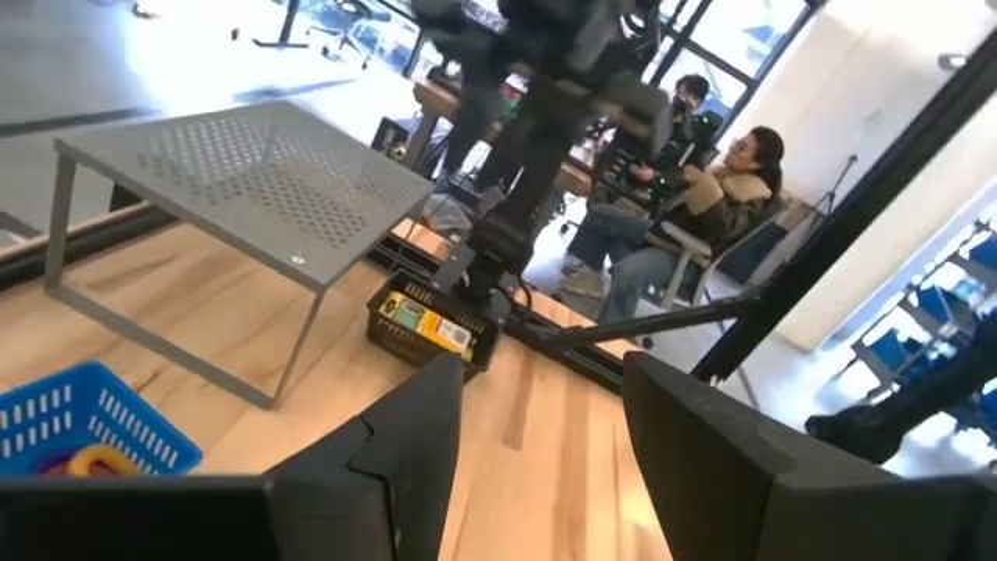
Question: Which of the black tray seen at (429, 324) or the grey perforated shelf seen at (250, 172) is the shorter distance from the camera?
Answer: the grey perforated shelf

Question: Check whether the width of the grey perforated shelf seen at (250, 172) is under 13 cm.
Answer: no

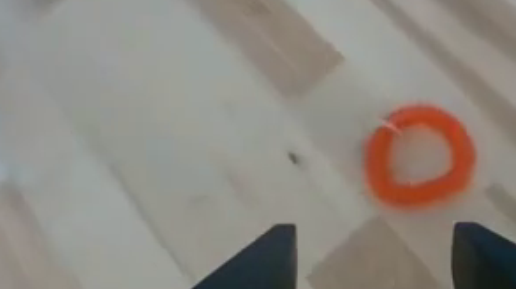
Question: Check whether the width of the coil seen at (418, 157) is under 10 cm.
Answer: yes

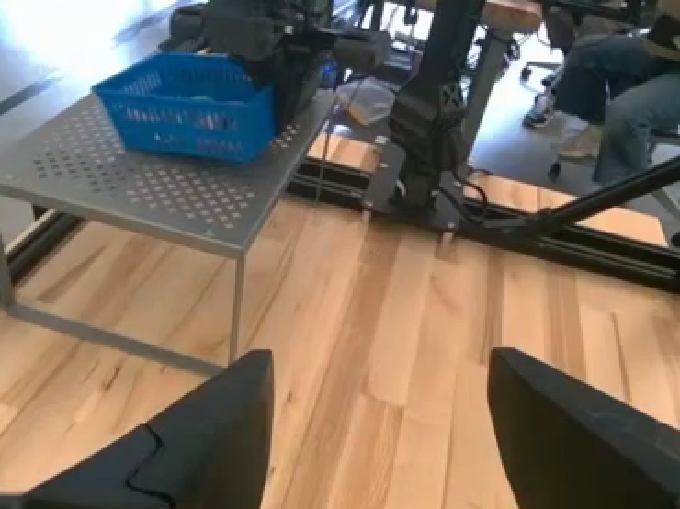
Question: Check whether the width of the blue basket seen at (184, 103) is under 7.8 cm.
Answer: no

